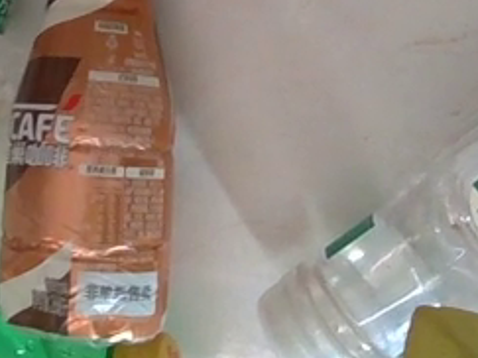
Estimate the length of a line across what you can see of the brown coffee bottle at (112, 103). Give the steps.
True size ≈ 5.2 cm
Edge pixels: (17, 97), (170, 107)
Size in pixels = √((170 - 17)² + (107 - 97)²) = 153 px
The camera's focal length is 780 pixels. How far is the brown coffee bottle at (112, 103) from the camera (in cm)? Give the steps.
Depth = focal length · true size / size in pixels = 780 · 5.2 / 153 = 26.5 cm
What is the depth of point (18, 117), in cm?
26.0
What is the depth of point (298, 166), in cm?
27.9
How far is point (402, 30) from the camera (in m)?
0.267
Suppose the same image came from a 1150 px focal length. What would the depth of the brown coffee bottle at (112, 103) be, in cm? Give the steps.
Depth = focal length · true size / size in pixels = 1150 · 5.2 / 153 = 39.1 cm
